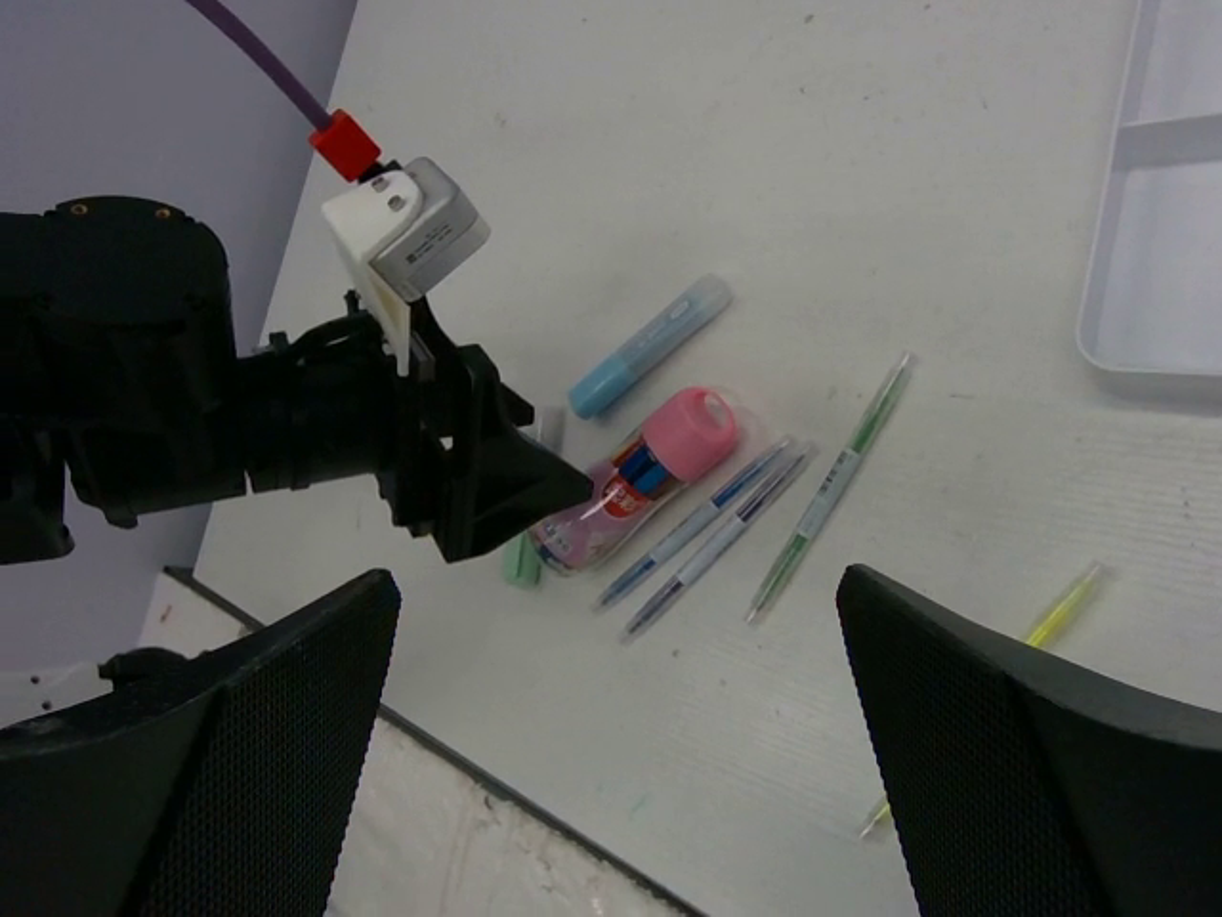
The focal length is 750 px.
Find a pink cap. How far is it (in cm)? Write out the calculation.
Pixel: (690, 430)
Opposite edges: (667, 401), (718, 462)
Apparent span = √((718 - 667)² + (462 - 401)²) = 80 px
Physical span ≈ 4.2 cm
Depth = focal length × physical span / apparent span = 750 × 4.2 / 80 = 39.4 cm
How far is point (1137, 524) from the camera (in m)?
0.292
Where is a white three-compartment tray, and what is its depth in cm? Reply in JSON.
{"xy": [1152, 297], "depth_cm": 30.3}
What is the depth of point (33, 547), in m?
0.259
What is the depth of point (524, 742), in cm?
45.7
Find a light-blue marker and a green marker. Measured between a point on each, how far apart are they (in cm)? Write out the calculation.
Light-blue marker: at (701, 516), depth ≈ 40.6 cm
Green marker: at (884, 402), depth ≈ 35.9 cm
Offset in the image plane ≈ 10.1 cm
Depth offset = 40.6 - 35.9 = 4.7 cm
Total distance = √(offset in the image plane² + depth offset²) = √(10.1² + 4.7²) = 11.1 cm
